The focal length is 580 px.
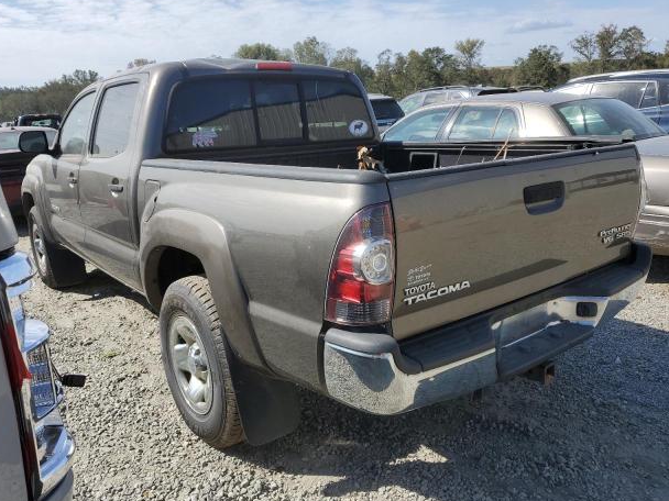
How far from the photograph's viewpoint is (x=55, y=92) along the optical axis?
4561cm

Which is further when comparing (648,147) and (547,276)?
(648,147)

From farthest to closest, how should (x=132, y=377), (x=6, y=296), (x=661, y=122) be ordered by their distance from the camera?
(x=661, y=122) → (x=132, y=377) → (x=6, y=296)

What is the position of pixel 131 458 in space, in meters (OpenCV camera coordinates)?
(-1.04, 1.07, 3.01)

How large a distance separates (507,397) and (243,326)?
181 cm

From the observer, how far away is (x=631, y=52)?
1416 inches

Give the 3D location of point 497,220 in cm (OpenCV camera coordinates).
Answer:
(68, -13, 241)

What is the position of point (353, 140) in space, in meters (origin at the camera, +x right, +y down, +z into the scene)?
(0.15, -0.86, 4.54)

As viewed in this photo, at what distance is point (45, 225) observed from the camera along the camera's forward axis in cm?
533

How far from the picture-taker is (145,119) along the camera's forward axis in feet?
11.7

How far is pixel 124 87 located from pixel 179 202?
1.55 meters

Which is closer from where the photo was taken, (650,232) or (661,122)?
(650,232)

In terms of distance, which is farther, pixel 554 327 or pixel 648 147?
pixel 648 147

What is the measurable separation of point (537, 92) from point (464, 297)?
5.23 meters

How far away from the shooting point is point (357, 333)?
216cm

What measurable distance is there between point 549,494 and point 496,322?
85cm

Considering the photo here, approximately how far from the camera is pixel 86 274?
19.4 feet

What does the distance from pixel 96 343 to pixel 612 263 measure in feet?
11.9

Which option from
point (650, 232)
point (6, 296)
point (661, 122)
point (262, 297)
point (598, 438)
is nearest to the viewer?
point (6, 296)

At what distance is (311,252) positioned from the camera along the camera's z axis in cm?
220

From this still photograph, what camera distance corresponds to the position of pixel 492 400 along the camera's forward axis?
11.3 feet

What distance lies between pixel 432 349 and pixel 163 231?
5.01 feet

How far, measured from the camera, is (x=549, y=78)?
3536 cm
